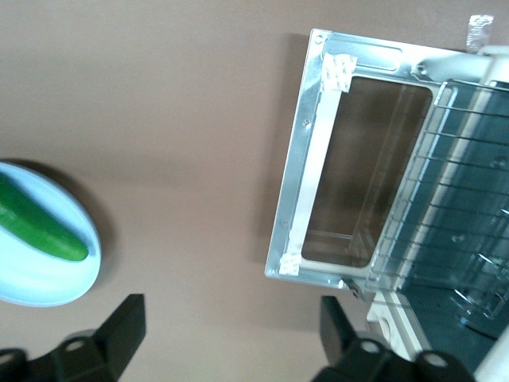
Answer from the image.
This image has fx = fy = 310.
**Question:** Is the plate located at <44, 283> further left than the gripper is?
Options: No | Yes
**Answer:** Yes

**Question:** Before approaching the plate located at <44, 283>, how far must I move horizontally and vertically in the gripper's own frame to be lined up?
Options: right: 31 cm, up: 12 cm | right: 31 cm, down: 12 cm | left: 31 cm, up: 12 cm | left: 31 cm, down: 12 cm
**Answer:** left: 31 cm, down: 12 cm

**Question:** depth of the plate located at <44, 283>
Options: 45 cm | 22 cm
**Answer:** 45 cm

